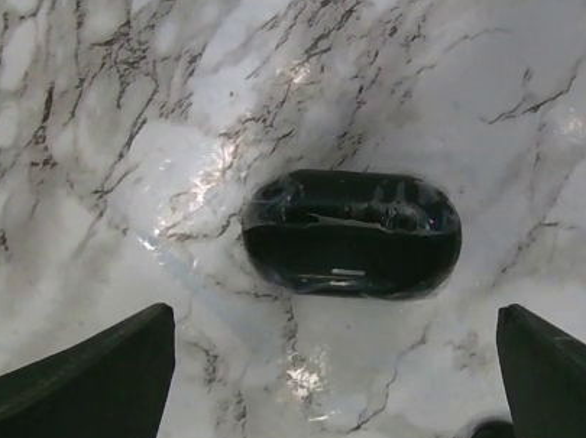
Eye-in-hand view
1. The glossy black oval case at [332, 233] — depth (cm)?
Maybe 16.3 cm.
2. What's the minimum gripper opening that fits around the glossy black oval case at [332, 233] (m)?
Just about 0.036 m.
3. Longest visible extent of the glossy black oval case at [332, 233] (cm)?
I make the glossy black oval case at [332, 233] about 6.5 cm.
